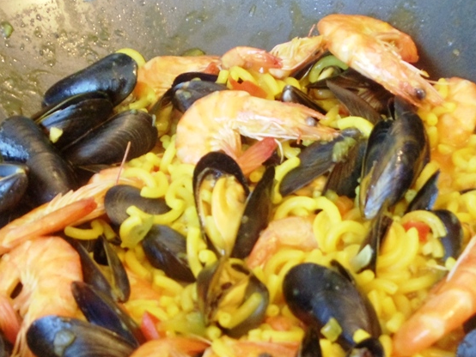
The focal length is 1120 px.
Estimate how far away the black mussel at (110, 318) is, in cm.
52.0
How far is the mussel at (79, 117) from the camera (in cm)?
58.5
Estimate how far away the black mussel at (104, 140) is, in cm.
62.5
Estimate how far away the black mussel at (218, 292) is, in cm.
52.2
